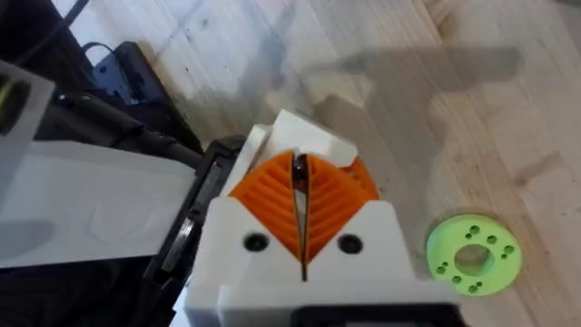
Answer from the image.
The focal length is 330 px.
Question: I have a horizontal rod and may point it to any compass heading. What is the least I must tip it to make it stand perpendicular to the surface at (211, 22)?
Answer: 90°

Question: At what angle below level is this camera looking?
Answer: 69°

